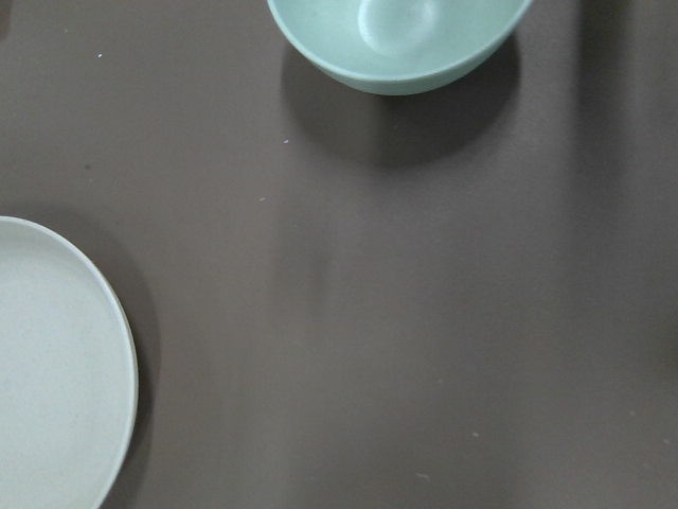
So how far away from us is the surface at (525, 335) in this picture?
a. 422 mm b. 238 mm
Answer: b. 238 mm
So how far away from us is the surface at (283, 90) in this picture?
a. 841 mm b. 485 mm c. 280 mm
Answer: c. 280 mm
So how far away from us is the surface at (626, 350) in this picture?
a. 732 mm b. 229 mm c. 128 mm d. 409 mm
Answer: b. 229 mm
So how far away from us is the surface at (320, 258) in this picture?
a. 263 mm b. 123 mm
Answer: a. 263 mm
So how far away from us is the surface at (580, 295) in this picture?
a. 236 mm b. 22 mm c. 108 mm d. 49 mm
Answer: a. 236 mm
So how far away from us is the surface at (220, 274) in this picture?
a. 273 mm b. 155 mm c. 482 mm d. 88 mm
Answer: a. 273 mm
